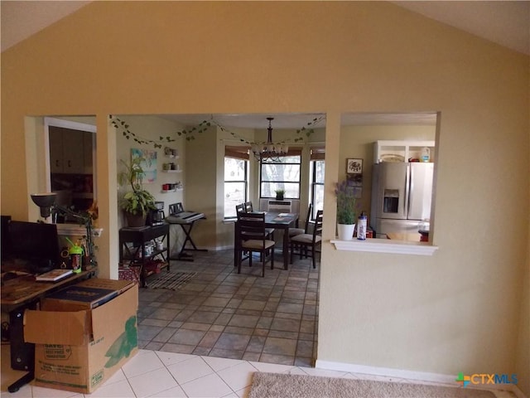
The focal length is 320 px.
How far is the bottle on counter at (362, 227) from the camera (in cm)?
258.2
